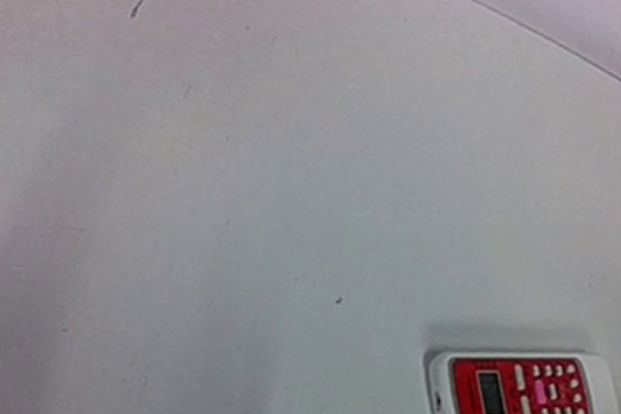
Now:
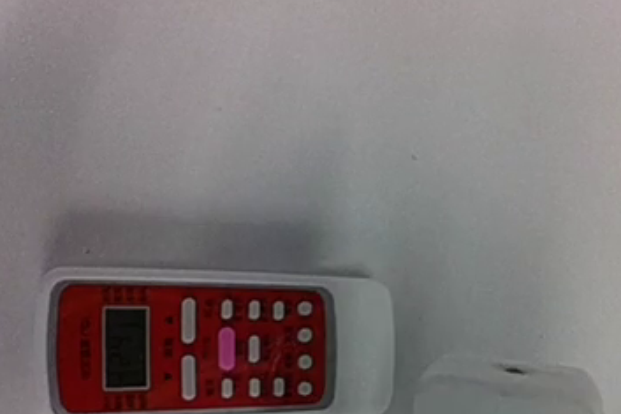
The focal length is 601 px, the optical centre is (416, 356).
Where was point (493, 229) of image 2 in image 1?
out of view
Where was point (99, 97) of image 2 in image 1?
[428, 258]
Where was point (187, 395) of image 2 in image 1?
out of view
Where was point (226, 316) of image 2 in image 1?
[536, 374]
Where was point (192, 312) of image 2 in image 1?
[520, 372]
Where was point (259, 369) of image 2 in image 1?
[557, 402]
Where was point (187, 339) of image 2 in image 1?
[520, 387]
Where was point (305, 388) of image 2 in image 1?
[580, 412]
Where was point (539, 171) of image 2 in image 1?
out of view
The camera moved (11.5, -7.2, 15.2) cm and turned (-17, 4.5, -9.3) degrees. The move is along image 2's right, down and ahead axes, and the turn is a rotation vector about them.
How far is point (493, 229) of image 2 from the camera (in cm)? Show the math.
Same point in image 1: out of view, so can't triangulate
Depth ≈ 28.3 cm
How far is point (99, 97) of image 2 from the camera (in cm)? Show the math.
Same point in image 1: (428, 258)
Lens distortion: too large to triangulate
Depth ≈ 18.7 cm
